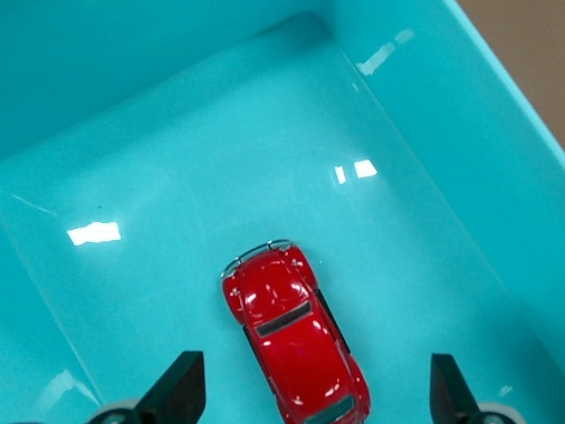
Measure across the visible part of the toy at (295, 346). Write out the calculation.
True size ≈ 4.3 cm
Edges: (259, 364), (337, 326)
Size in the image = √((337 - 259)² + (364 - 326)²) = 87 px
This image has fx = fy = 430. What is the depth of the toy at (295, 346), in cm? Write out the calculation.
Distance from the camera = focal length · true size / size in the image = 430 · 4.3 / 87 = 21.3 cm
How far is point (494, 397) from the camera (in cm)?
24.8
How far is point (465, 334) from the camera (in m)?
0.253
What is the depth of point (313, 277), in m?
0.231
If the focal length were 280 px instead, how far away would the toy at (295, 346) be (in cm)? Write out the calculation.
Distance from the camera = focal length · true size / size in the image = 280 · 4.3 / 87 = 13.8 cm
